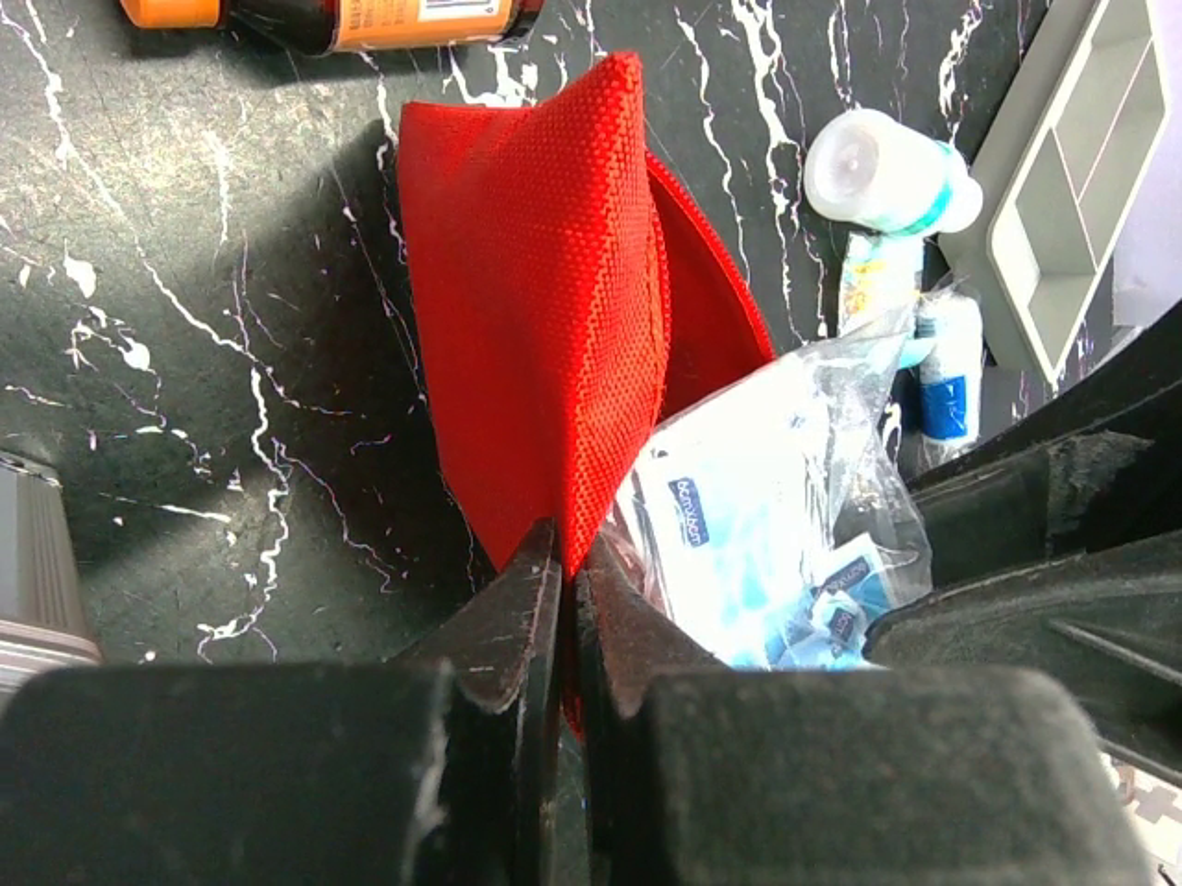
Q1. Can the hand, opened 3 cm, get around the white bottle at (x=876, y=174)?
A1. no

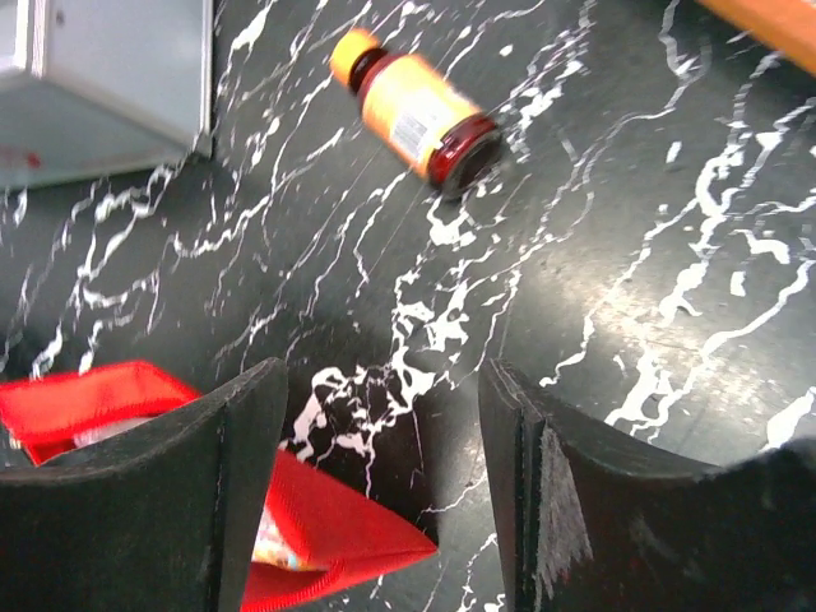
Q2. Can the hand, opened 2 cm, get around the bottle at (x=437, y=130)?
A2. no

